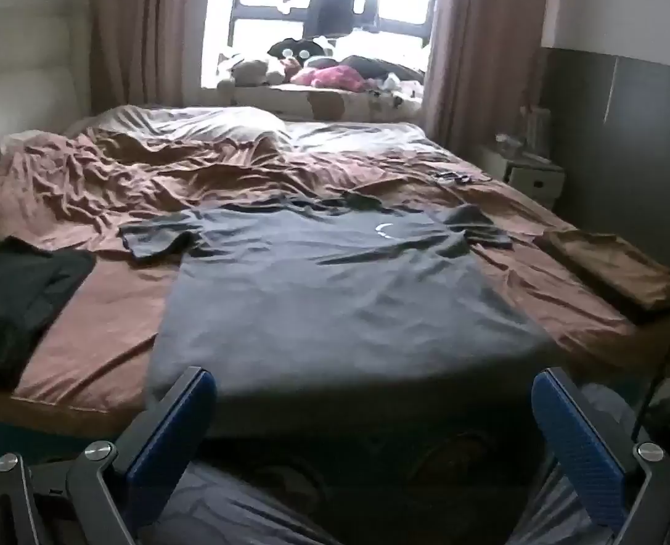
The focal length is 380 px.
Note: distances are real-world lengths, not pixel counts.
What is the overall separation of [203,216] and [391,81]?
165.6 centimetres

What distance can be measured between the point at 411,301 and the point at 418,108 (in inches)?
69.76

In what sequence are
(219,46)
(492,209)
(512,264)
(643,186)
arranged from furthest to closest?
1. (219,46)
2. (643,186)
3. (492,209)
4. (512,264)

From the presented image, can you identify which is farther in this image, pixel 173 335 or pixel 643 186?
pixel 643 186

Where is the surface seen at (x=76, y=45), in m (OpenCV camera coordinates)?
(-1.370, -1.128, 1.352)

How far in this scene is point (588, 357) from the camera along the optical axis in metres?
0.506

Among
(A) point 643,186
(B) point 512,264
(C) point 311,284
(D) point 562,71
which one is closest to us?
(C) point 311,284

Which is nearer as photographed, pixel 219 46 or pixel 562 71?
pixel 562 71

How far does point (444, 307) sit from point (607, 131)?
1.758m

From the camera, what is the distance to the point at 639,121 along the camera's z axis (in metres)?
1.306

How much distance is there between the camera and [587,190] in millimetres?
1712

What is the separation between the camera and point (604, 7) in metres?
1.309

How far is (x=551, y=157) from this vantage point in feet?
6.382

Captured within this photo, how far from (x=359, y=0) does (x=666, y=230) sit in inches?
90.96

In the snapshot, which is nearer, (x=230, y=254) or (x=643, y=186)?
(x=230, y=254)

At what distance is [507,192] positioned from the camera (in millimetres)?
1097

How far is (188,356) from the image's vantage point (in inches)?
17.04

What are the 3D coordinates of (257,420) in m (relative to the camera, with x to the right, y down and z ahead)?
(-0.087, 0.163, 0.393)

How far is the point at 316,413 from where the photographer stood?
1.350 ft

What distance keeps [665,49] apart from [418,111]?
1.456 m

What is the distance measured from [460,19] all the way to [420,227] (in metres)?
1.571

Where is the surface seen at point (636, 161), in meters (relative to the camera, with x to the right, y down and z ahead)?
(1.463, -0.537, 1.372)

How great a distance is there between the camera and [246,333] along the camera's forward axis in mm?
490
